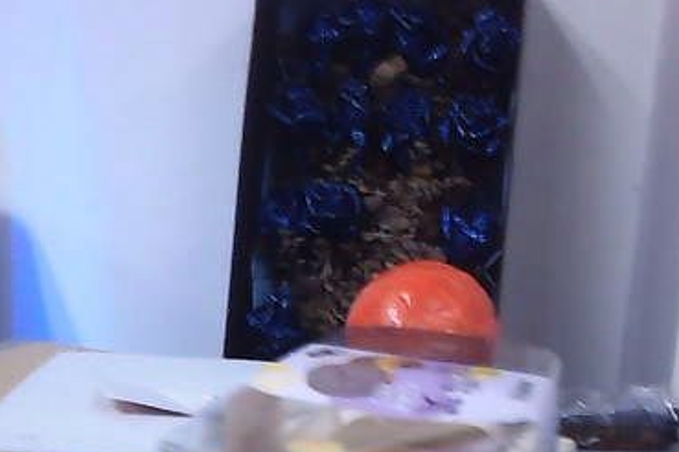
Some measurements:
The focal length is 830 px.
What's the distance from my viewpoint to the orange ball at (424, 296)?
39.2 centimetres from the camera.

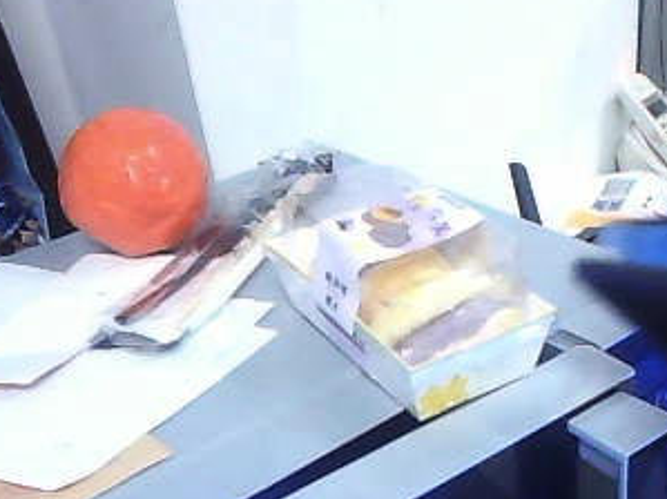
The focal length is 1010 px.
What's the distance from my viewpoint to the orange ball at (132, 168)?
52.2 centimetres from the camera.

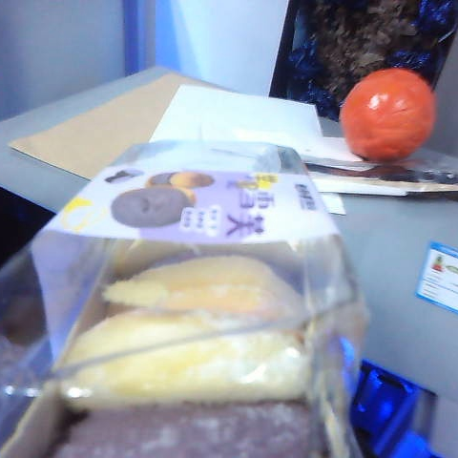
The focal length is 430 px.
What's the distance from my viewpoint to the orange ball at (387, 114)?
34.9 centimetres from the camera.

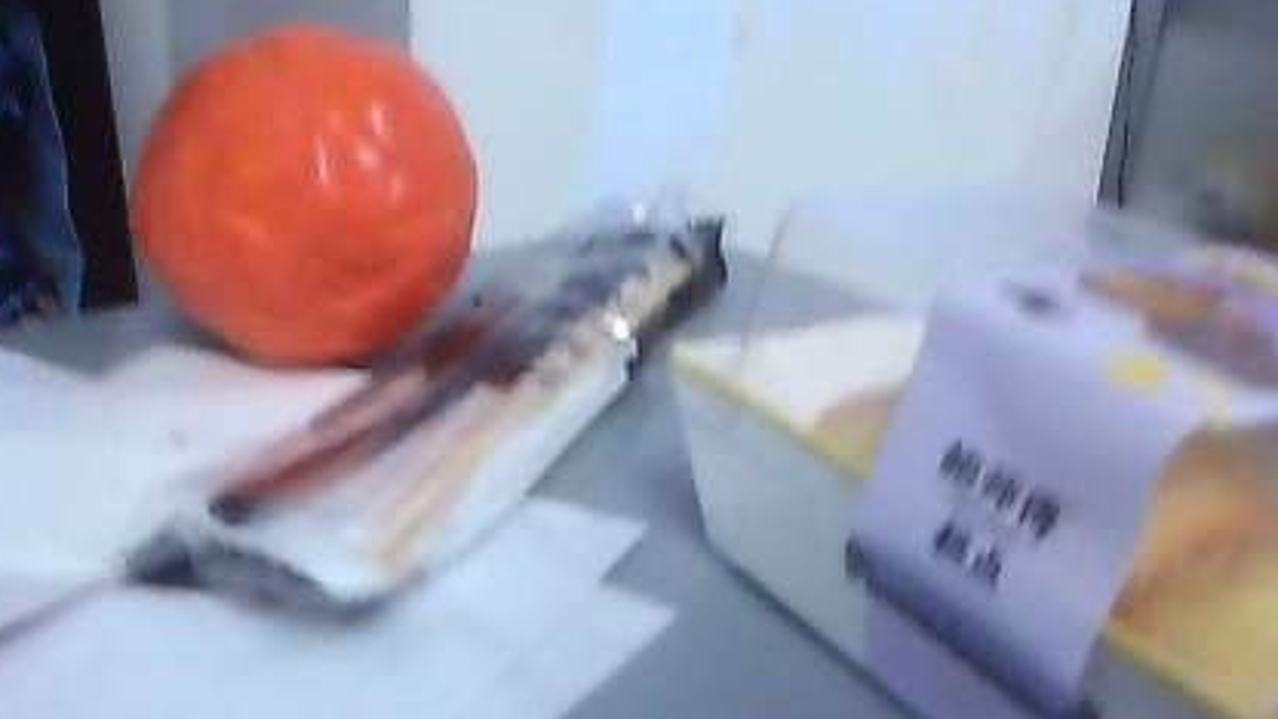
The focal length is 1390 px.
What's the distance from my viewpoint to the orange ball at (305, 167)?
28.5 centimetres from the camera.

